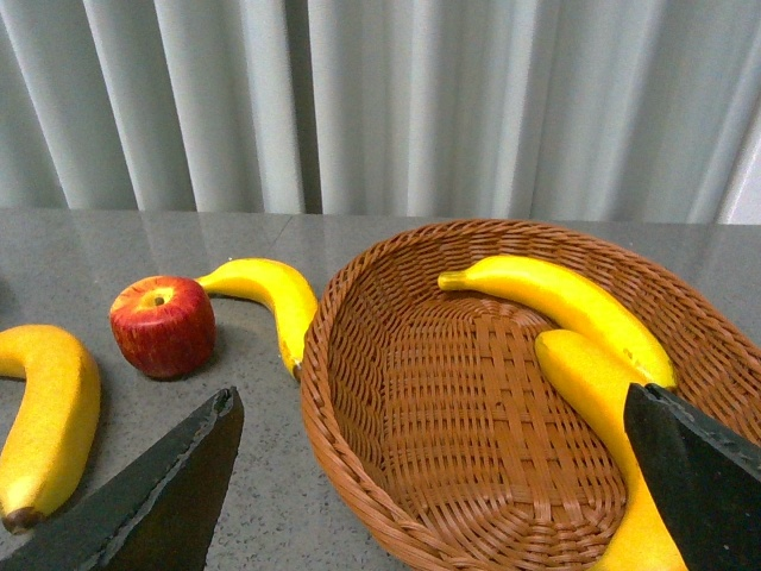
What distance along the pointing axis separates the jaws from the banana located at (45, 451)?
3.8 in
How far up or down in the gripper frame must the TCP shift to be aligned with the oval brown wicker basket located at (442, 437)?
down: 5.8 in
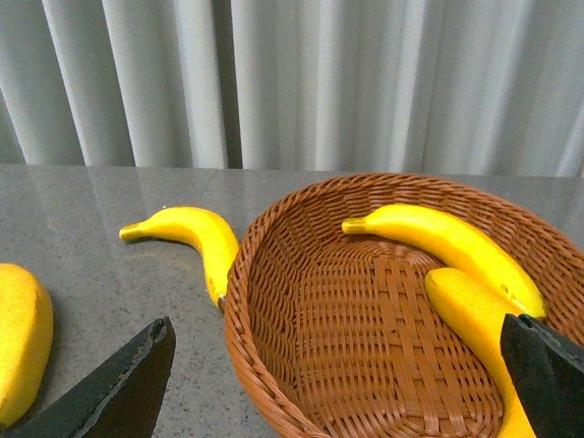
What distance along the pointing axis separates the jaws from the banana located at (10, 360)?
4.2 in
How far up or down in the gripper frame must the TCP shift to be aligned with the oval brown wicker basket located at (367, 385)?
down: 5.8 in
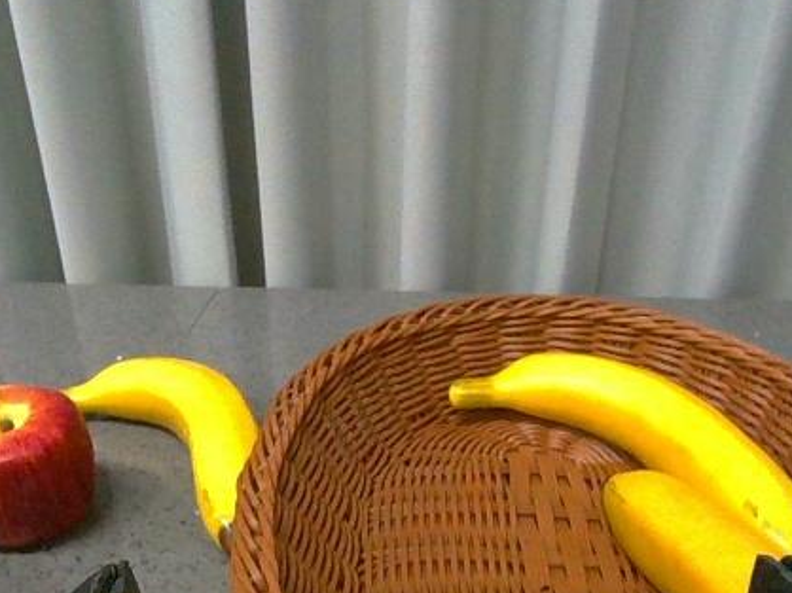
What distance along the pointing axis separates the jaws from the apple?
7.7 in
